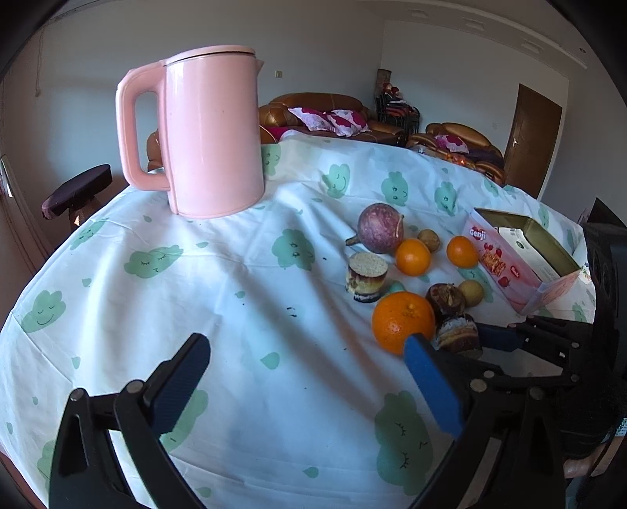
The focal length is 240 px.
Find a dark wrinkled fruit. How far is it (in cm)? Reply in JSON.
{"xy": [379, 225], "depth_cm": 20.8}
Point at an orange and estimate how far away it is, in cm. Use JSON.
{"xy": [401, 315], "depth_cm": 14.7}
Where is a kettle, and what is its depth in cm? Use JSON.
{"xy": [205, 89], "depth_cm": 18.8}
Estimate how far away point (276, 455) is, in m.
0.105
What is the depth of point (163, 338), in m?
0.151
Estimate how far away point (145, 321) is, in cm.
16.0
